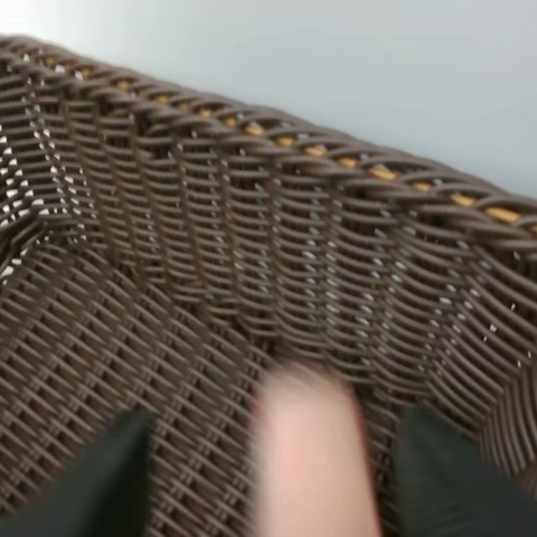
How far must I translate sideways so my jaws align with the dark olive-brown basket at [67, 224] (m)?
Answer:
Around 0.092 m left.
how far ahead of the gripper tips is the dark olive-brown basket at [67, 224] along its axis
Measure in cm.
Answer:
20.3 cm or so.
